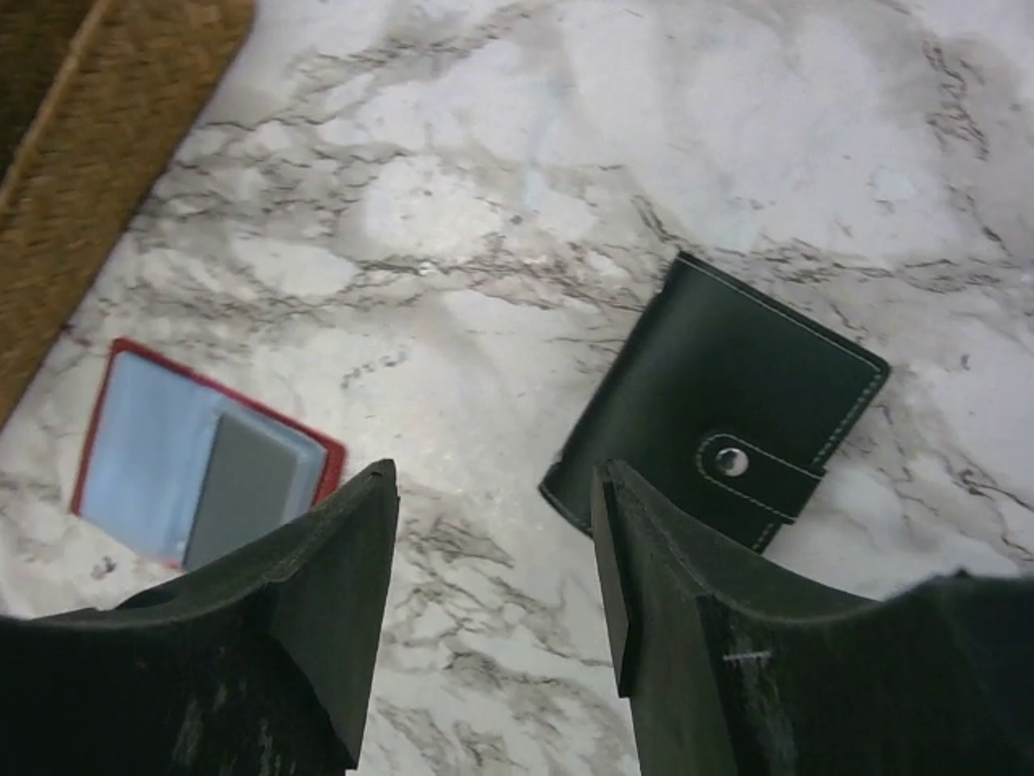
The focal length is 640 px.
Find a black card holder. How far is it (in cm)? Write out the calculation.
Position in the image: (731, 396)
Opposite edges: (610, 371), (812, 493)
Apparent span = sqrt((812 - 610)**2 + (493 - 371)**2) = 236 px
Physical span ~ 7.9 cm
Depth = focal length * physical span / apparent span = 640 * 7.9 / 236 = 21.4 cm
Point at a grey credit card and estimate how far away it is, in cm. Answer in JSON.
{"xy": [260, 477], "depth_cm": 29.4}
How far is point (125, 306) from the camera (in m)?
0.341
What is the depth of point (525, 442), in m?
0.261
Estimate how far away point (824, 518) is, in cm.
22.1
